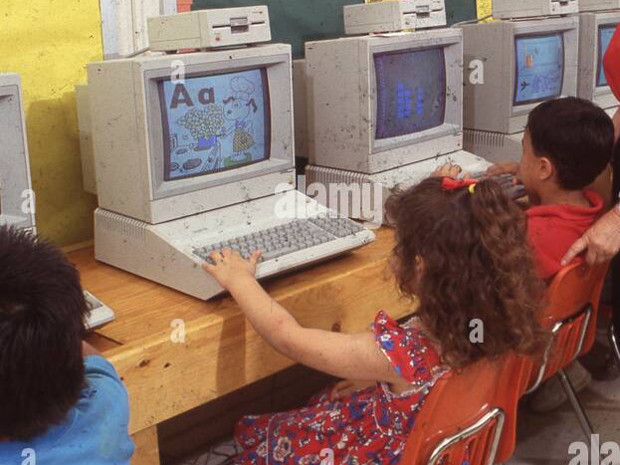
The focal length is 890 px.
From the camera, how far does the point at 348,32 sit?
7.95 ft

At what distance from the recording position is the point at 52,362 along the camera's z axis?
1073 millimetres

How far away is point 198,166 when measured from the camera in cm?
184

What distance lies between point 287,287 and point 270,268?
0.22ft

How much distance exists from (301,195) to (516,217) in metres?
0.63

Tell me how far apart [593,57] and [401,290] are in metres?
1.69

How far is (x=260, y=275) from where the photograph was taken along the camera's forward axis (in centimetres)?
169

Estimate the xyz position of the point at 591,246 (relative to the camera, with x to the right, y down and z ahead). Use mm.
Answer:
(590, 30, 1843)

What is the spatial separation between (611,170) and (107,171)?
1.21 meters

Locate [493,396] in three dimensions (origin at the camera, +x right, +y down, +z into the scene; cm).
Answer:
(33, 29, 157)

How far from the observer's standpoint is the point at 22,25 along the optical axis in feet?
6.42

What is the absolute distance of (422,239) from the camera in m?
1.47

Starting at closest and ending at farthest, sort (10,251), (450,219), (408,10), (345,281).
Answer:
(10,251) < (450,219) < (345,281) < (408,10)

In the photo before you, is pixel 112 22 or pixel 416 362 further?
pixel 112 22

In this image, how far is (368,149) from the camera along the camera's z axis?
2.17 m

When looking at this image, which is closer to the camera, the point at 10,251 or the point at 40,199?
the point at 10,251

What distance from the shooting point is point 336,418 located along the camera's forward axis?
5.63 feet

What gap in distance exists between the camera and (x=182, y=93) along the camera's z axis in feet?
5.83

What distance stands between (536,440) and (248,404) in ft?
2.91

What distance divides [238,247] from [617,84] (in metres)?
0.94

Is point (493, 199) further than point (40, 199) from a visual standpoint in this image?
No

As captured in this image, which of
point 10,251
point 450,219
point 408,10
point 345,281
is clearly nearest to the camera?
point 10,251

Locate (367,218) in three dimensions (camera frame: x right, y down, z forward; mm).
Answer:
(143, -34, 2182)
